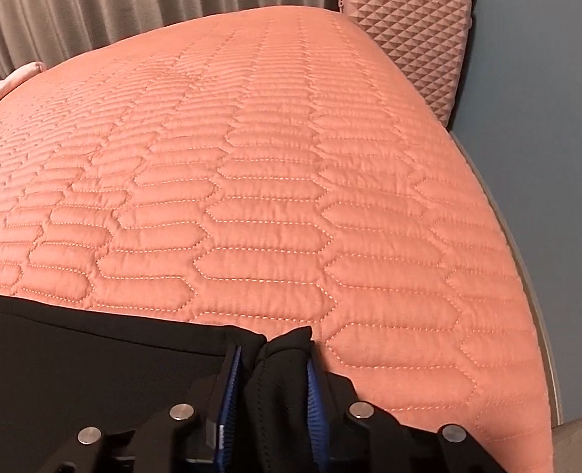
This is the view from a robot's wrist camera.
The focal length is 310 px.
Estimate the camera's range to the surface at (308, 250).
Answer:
~140mm.
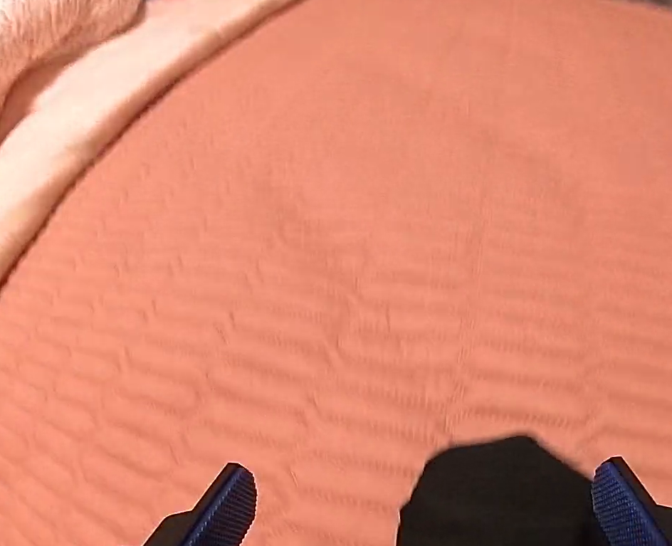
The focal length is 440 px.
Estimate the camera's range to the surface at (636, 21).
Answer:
~533mm.
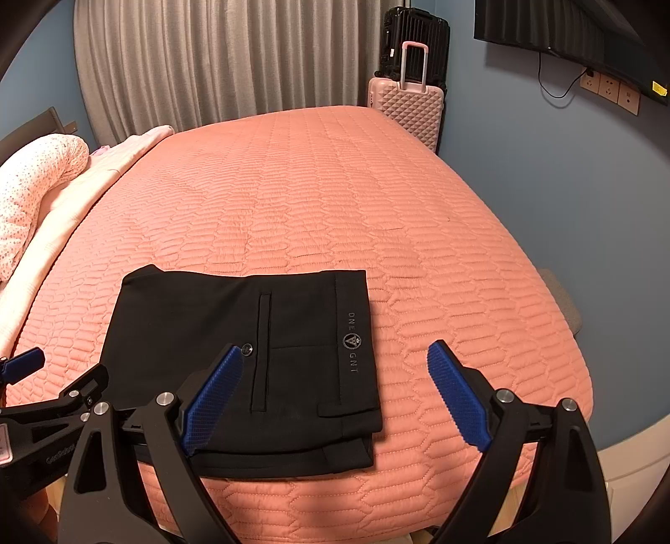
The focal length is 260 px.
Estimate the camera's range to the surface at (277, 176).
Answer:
~513mm.
